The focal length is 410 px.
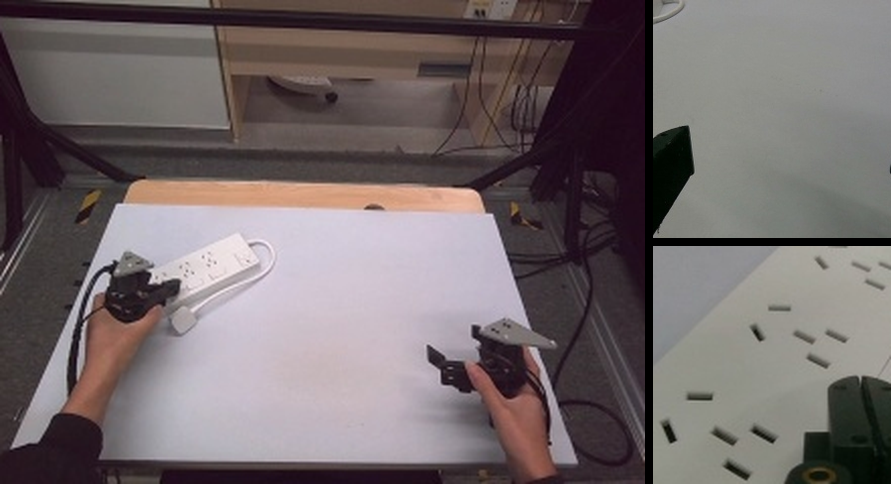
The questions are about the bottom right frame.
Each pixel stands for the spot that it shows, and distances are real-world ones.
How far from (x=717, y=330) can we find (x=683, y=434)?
40 millimetres

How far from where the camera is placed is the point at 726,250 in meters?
0.207

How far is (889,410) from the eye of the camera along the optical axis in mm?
86

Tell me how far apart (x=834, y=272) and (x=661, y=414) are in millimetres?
84

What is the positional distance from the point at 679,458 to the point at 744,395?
2.6 centimetres

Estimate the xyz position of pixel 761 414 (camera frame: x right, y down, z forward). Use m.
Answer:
(-0.003, 0.015, 0.120)

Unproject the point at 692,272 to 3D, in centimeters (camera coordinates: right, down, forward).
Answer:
(-3.6, -4.3, 19.7)

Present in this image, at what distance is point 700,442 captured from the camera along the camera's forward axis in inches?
4.53

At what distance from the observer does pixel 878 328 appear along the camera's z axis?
13.9 centimetres

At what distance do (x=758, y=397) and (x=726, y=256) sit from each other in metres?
0.103

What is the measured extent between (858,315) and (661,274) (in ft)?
0.328

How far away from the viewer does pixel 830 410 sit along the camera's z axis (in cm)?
8.9

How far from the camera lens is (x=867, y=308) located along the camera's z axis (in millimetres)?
146

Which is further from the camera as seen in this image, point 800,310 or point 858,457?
point 800,310

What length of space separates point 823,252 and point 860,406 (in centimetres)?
9.4

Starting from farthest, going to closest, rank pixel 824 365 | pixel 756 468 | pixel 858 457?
pixel 824 365
pixel 756 468
pixel 858 457

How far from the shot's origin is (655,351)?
16.9 cm

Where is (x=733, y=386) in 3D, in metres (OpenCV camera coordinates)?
(-0.011, 0.007, 0.127)

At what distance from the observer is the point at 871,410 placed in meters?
0.089

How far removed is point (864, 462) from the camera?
0.075 meters

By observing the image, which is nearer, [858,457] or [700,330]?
[858,457]

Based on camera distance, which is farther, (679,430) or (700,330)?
(700,330)

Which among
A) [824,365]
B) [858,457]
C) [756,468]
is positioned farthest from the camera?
[824,365]
